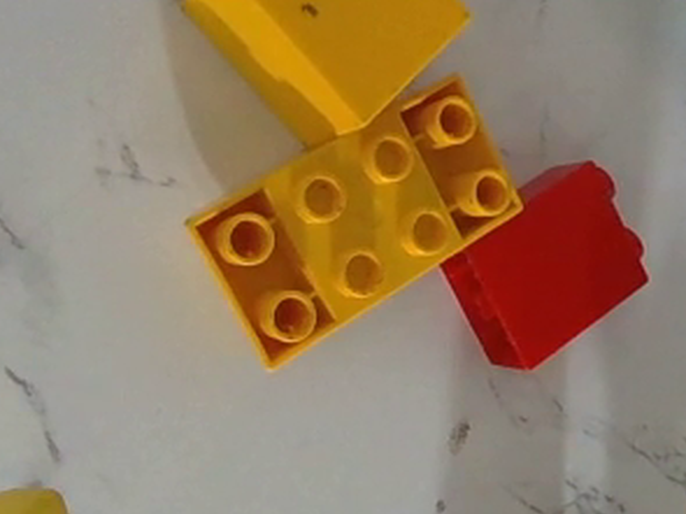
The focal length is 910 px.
Question: On a slide of this picture viewed from its reverse side, which way from the loose red brick @ <547, 263> is the studded yellow brick @ <354, 222>, right or left?
Answer: right

Question: To close the gap between the studded yellow brick @ <354, 222> and the loose red brick @ <547, 263> by moving only the loose red brick @ <547, 263>, which way should the arm slide it in the image, right or left?
Answer: left

